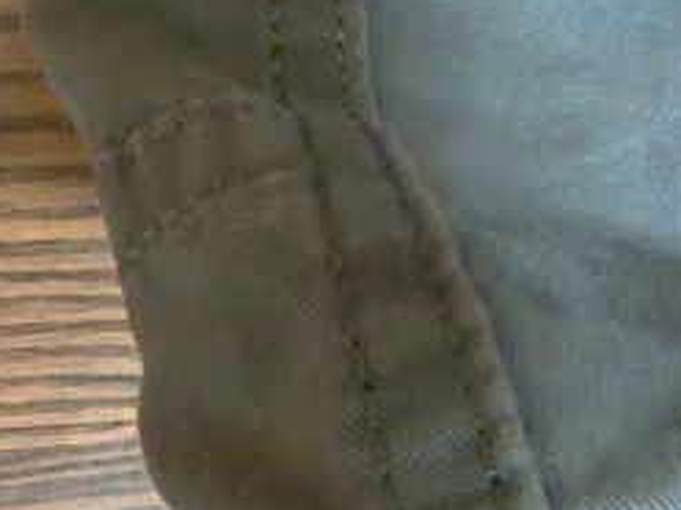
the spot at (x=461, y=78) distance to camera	11 cm
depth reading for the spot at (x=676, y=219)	11 cm
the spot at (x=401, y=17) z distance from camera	11 cm
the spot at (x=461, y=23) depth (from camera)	11 cm
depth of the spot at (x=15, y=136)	11 cm
